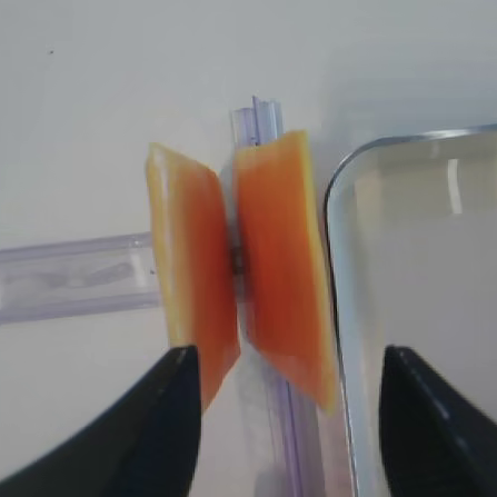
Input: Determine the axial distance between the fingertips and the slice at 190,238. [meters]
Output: Ignoring sideways offset, the slice at 190,238 is ahead of the fingertips along the approach axis by 0.063 metres.
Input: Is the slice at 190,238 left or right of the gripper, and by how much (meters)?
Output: To line the gripper up with the slice at 190,238, it needs to move 0.032 metres to the left.
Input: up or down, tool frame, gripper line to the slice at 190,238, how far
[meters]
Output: In the wrist view, the vertical jog that puts the tool tip in line with the slice at 190,238 is 0.007 metres up.
